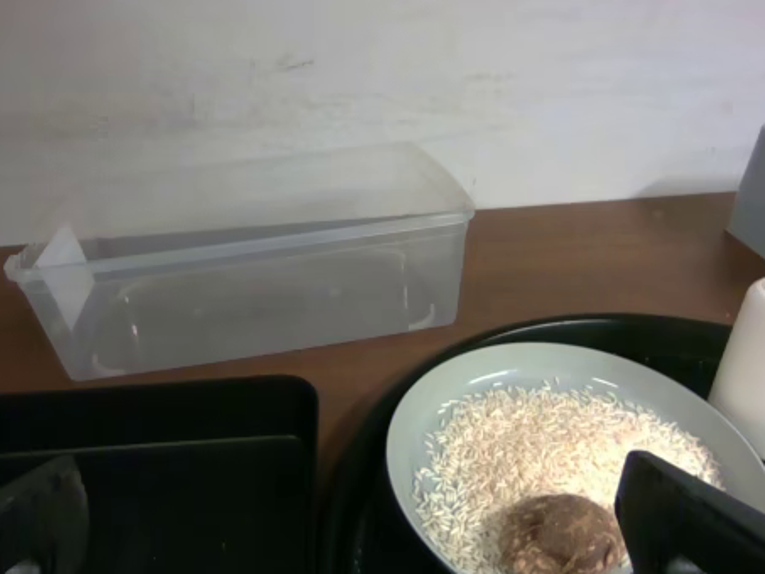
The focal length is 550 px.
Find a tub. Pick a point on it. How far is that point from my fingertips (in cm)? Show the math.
Where the fingertips would meet: at (351, 485), depth ≈ 9.5 cm
Tub: at (257, 276), depth ≈ 36.2 cm
Ahead = object depth - fingertip depth = 36.2 - 9.5 = 26.7 cm
Right of the fingertips ≈ -6.5 cm
Down from the fingertips ≈ -4.4 cm
Total distance = √(ahead² + right² + down²) = √(26.7² + (-6.5)² + (-4.4)²) = 27.8 cm
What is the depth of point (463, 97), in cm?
57.2
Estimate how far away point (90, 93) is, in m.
0.539
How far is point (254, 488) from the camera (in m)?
0.300
